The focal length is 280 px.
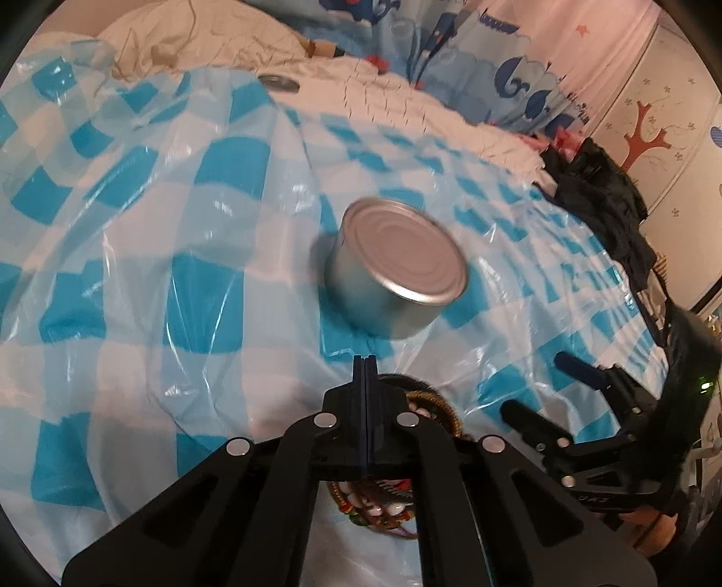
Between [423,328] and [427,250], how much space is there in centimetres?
5.7

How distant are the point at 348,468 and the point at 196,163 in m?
0.208

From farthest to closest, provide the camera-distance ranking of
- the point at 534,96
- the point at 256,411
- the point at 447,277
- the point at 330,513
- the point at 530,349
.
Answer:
the point at 534,96, the point at 530,349, the point at 447,277, the point at 256,411, the point at 330,513

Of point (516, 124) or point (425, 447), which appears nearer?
point (425, 447)

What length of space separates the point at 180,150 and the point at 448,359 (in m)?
0.268

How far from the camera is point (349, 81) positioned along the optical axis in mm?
597

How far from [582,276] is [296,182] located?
23.15 inches

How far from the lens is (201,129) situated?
18.8 cm

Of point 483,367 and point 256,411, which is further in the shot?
point 483,367

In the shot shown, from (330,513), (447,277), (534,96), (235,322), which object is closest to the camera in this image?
(330,513)

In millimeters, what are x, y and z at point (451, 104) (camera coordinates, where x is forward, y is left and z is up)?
(820, -345, 711)

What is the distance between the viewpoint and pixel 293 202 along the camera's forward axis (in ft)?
0.696

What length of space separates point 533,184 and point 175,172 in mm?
979

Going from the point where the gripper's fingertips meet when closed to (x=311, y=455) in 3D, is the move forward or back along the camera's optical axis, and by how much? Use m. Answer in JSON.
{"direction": "back", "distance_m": 0.064}

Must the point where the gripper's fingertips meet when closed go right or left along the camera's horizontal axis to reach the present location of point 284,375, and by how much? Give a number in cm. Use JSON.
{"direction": "left", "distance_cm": 4.4}

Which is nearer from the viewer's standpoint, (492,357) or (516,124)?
(492,357)

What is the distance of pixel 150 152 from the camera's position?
0.153m

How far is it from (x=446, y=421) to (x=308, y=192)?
0.204m

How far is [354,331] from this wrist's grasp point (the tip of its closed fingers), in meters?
0.062

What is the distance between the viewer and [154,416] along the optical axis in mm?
109

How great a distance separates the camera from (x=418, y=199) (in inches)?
11.77

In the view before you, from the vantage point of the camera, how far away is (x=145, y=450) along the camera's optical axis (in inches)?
3.68

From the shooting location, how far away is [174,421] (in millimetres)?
114

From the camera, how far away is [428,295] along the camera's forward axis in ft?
0.557

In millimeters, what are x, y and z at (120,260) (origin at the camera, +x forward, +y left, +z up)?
(122, 145, 21)

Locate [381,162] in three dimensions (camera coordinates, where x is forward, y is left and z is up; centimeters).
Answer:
(35.1, -3.0, 18.1)

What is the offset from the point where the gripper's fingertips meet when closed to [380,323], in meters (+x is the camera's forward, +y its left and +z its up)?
(0.054, -0.015, 0.016)
